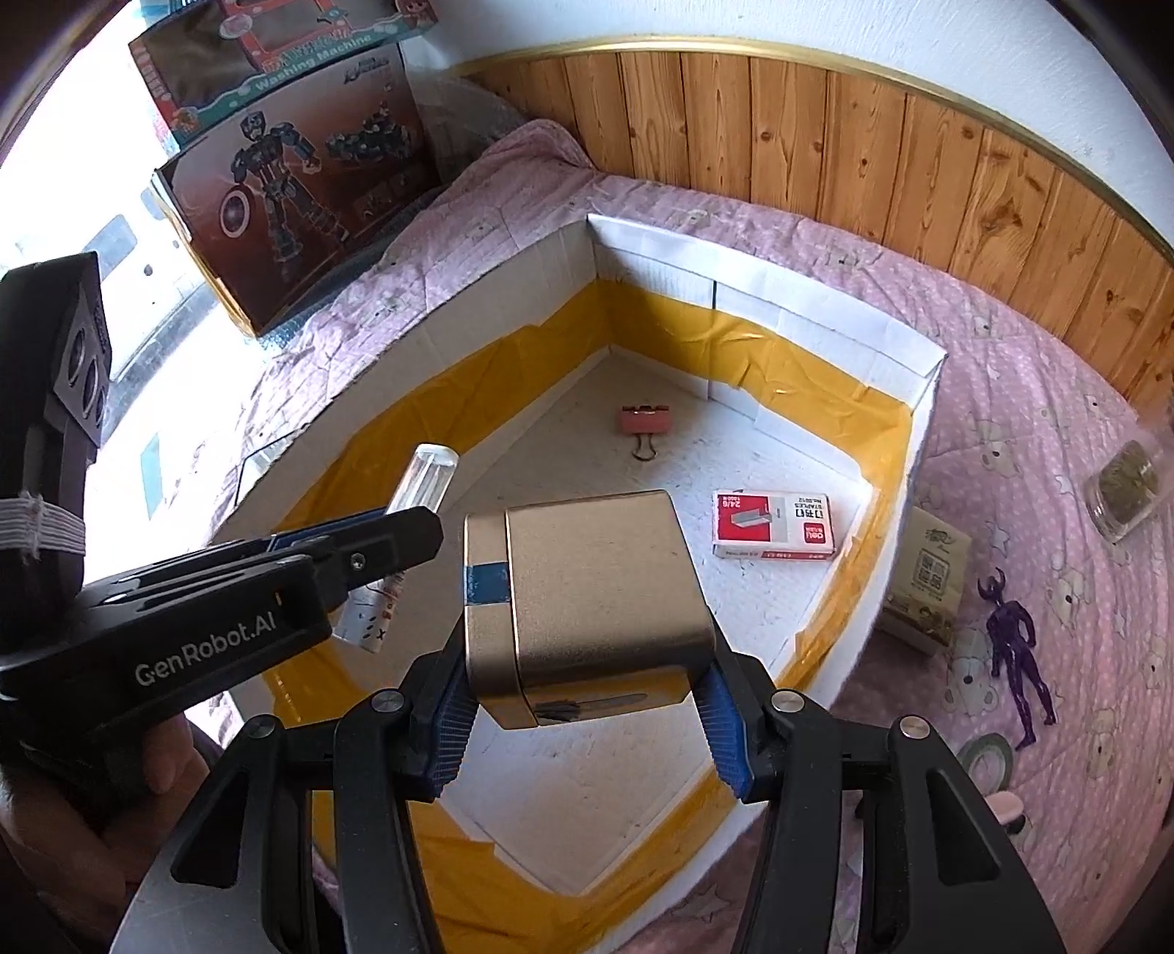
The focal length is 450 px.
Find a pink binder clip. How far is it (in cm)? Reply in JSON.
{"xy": [642, 422], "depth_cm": 28.9}
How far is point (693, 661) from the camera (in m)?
0.09
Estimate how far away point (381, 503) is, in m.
0.24
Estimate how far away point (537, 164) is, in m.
0.54
